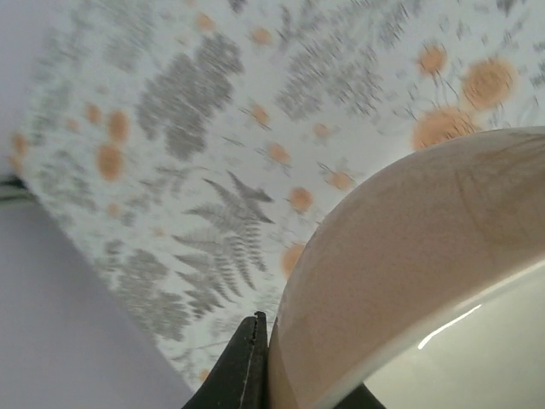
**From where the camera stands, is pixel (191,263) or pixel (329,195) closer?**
Pixel (329,195)

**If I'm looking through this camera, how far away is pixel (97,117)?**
15.4 inches

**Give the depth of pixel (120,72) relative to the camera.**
14.4 inches

